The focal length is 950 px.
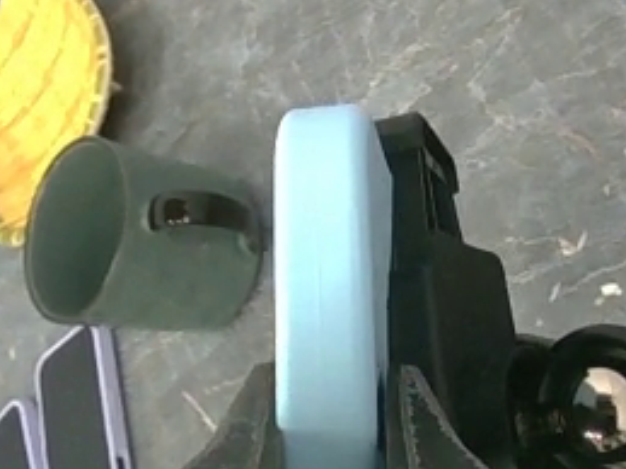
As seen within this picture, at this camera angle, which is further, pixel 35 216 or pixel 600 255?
pixel 35 216

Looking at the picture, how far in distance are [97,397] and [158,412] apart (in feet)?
0.15

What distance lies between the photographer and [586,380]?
16.5 centimetres

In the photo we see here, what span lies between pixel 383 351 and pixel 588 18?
0.902ft

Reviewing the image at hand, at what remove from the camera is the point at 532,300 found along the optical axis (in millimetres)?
361

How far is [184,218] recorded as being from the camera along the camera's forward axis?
41.1 centimetres

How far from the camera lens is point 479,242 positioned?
15.14 inches

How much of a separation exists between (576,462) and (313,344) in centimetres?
6.9

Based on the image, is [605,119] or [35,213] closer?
[605,119]

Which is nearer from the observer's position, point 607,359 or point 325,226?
point 325,226

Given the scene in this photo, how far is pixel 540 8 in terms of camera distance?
38.2 centimetres

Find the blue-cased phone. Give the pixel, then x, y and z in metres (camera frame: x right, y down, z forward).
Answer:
(332, 228), at (0.003, -0.001, 0.120)

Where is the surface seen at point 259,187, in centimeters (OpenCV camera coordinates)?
(-2.7, -2.4, 49.3)

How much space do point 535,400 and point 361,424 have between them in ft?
0.21

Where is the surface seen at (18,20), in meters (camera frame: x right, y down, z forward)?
(-0.209, -0.152, 0.684)

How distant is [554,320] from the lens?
0.35 m

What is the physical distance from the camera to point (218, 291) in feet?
1.52

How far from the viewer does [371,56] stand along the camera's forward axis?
44.9 cm
